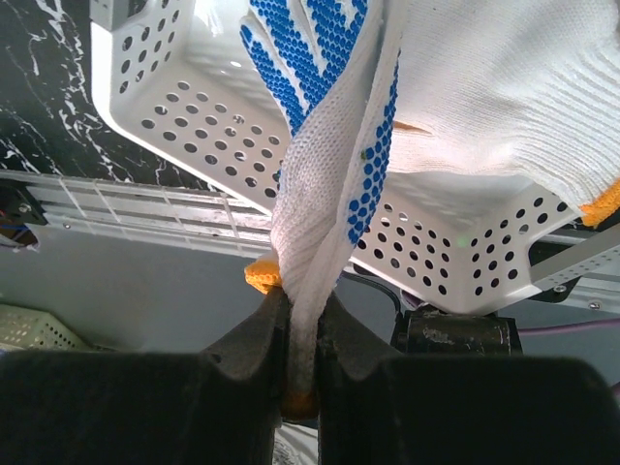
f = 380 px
Need depth of the surface at [465, 139] from the camera.
[1] 23.2 cm [2] 102.0 cm [3] 11.0 cm [4] 48.6 cm
1
quick q: the surface at [269, 171] farther from cam than the surface at [468, 16]?
[1] No [2] Yes
2
Which is at less depth: the surface at [243, 89] or the surface at [488, 70]?
[1] the surface at [243, 89] [2] the surface at [488, 70]
2
Say the depth of the surface at [127, 184].
[1] 76.6 cm [2] 40.9 cm
2
how far apart the surface at [488, 70] and the surface at [16, 52]
[1] 59.2 cm [2] 36.8 cm
2
Between the surface at [243, 89] and the surface at [269, 171], what's the distance?
[1] 2.9 cm [2] 4.5 cm [3] 6.9 cm
3
